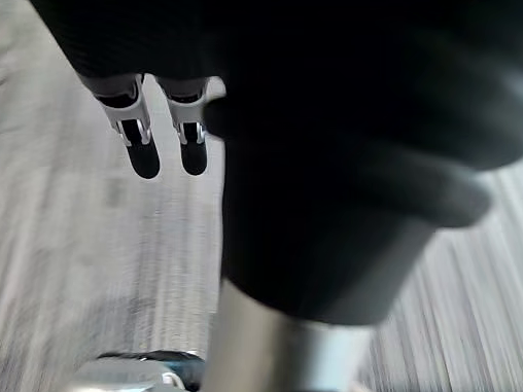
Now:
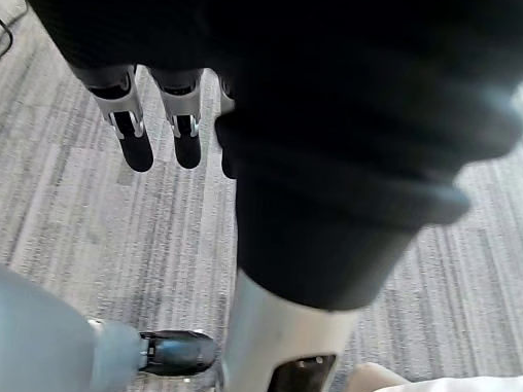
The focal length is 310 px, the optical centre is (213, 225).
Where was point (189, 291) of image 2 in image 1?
[181, 311]
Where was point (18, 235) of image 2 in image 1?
[9, 259]
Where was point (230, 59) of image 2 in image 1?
on the gripper
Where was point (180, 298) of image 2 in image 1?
[172, 318]
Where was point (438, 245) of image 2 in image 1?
hidden
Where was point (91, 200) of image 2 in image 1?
[82, 222]
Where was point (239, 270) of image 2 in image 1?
on the gripper
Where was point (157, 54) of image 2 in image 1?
on the gripper
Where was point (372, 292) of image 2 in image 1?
on the gripper
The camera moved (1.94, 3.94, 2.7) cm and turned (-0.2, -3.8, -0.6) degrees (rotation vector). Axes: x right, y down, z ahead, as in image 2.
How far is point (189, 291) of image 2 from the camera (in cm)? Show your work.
In image 1: (181, 311)
Lens distortion: small
Corrected for the turn = (181, 311) rotated by (0.2, 3.8, 0.6) degrees = (201, 309)
Disparity in y = 309 - 291 = 18 px
Pixels from centre = 309 - 225 = 84 px
Depth = (focal length · move down - pixels from centre · move ahead) / disparity = (310 · 3.94 - 84 · 2.7) / 18 = (1221.4 - 226.8) / 18 = 994.6 / 18 = 55.3 cm
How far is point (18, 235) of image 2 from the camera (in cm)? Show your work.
In image 1: (9, 259)
Lens distortion: small
Corrected for the turn = (9, 259) rotated by (0.2, 3.8, 0.6) degrees = (37, 255)
Disparity in y = 255 - 235 = 20 px
Pixels from centre = 255 - 225 = 30 px
Depth = (focal length · move down - pixels from centre · move ahead) / disparity = (310 · 3.94 - 30 · 2.7) / 20 = (1221.4 - 81) / 20 = 1140.4 / 20 = 57.0 cm
